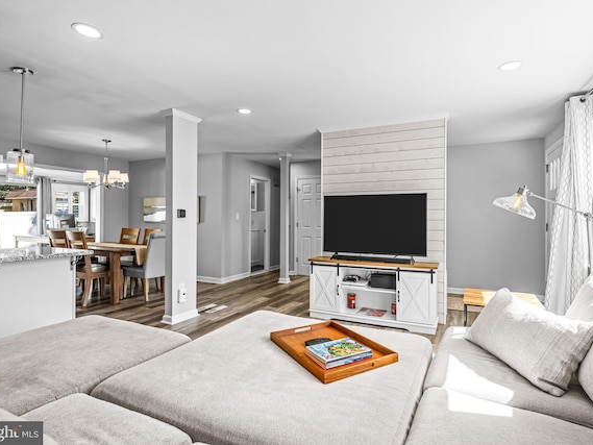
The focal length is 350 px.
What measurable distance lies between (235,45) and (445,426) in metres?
2.47

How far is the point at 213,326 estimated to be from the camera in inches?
151

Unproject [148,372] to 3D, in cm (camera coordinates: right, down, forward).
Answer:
(-64, 65, 154)

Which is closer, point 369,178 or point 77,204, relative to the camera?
point 369,178

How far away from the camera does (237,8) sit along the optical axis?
2.03m

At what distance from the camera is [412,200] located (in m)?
3.88

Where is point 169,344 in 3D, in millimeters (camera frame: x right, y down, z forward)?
(-699, 672, 1963)

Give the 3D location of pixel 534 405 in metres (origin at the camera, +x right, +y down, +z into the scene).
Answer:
(0.92, 0.71, 1.34)

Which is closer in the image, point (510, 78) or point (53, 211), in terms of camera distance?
point (510, 78)

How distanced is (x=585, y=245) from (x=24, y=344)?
4131 mm

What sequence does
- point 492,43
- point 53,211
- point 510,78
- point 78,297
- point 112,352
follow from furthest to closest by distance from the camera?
point 53,211
point 78,297
point 510,78
point 492,43
point 112,352

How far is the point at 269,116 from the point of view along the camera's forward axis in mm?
4137

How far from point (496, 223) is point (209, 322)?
427cm

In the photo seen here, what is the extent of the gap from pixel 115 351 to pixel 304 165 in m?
5.83

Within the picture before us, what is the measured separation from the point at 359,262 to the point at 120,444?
316 cm

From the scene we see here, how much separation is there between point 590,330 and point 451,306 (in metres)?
3.38

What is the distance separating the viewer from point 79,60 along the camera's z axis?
2.73 m

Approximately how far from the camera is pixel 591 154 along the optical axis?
3.03 meters

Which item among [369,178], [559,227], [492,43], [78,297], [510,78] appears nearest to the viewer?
[492,43]

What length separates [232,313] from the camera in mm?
4394

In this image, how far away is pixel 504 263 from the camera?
5.16 meters

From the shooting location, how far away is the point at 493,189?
204 inches
